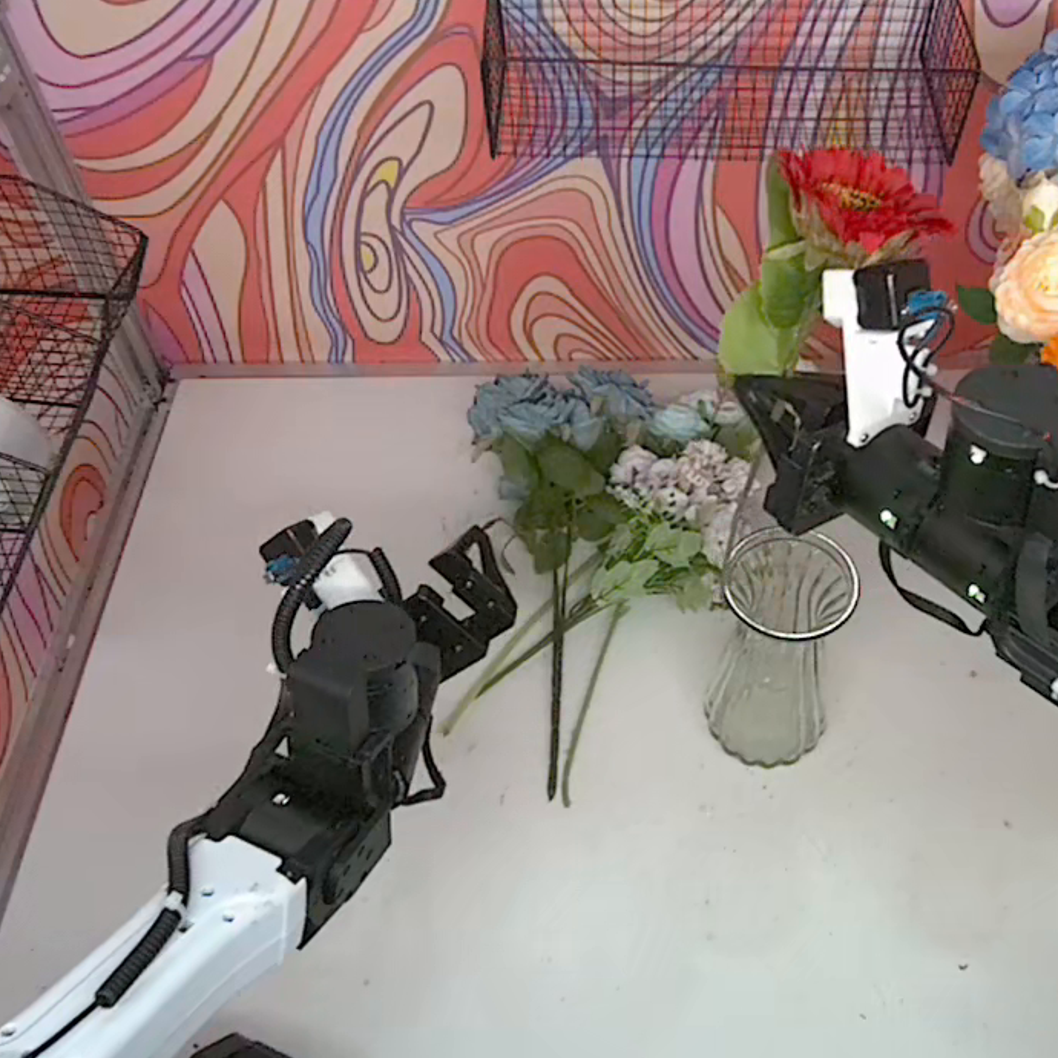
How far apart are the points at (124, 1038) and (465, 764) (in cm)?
47.7
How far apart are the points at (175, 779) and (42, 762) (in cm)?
41.5
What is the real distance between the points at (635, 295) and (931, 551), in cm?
71.3
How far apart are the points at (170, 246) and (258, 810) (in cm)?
75.0
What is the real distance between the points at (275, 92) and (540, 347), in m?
0.385
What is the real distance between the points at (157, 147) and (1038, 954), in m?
1.039
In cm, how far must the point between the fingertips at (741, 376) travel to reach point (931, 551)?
16.9
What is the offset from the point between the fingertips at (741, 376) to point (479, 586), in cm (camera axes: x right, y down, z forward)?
-16.5, 13.1, 5.6
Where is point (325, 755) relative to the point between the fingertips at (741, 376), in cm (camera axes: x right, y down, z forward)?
-23.3, 21.3, -5.5
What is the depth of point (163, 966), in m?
0.499
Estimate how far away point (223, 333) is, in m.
1.236
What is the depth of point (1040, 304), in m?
0.726
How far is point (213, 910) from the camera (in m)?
0.533
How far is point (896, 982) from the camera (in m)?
0.839
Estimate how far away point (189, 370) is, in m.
1.267
